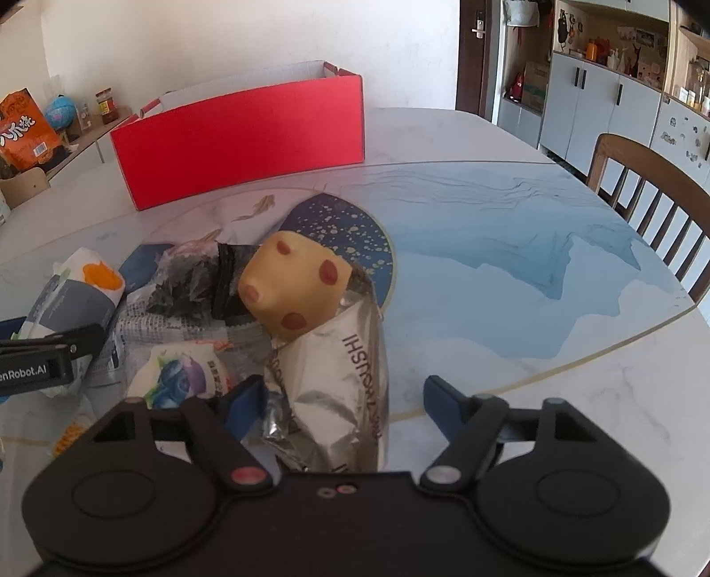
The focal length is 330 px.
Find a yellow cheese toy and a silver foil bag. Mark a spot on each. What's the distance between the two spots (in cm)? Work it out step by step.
Yellow cheese toy: at (294, 289), depth ≈ 13.9 cm
Silver foil bag: at (341, 368), depth ≈ 12.3 cm
Gap across the image ≈ 3.6 cm
Depth gap = 13.9 − 12.3 = 1.6 cm
Distance = √(gap across the image² + depth gap²) = √(3.6² + 1.6²) = 3.9 cm
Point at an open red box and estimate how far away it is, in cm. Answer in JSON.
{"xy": [239, 129], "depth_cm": 29.4}
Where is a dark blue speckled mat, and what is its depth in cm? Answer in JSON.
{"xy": [345, 227], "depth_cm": 27.1}
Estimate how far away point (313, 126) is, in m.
0.31
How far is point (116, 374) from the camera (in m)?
0.18
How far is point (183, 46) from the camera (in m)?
0.79
